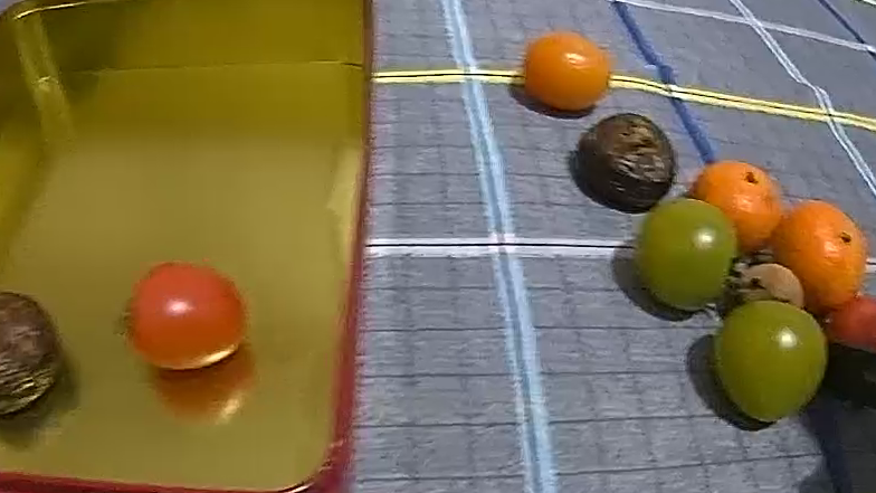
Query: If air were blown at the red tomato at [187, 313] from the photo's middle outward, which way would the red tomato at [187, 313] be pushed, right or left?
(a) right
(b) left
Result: (b)
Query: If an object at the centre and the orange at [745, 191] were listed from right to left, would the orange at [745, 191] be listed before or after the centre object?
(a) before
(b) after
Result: (a)
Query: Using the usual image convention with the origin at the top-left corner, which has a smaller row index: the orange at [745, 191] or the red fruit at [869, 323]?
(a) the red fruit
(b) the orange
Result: (b)
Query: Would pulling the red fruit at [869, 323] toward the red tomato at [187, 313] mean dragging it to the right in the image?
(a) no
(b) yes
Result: (a)
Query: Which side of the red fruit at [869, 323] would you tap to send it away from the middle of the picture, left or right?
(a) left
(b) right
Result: (a)
